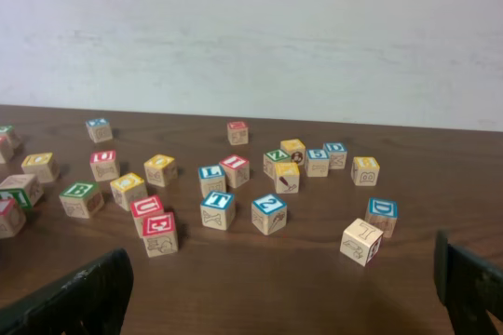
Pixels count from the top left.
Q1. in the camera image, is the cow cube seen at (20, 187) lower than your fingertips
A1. No.

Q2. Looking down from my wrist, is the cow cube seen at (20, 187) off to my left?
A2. Yes.

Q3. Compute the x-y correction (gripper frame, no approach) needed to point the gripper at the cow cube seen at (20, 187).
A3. Left by 11.9 inches and down by 3.8 inches.

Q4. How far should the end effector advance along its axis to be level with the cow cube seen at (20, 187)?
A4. Approximately 9.1 inches.

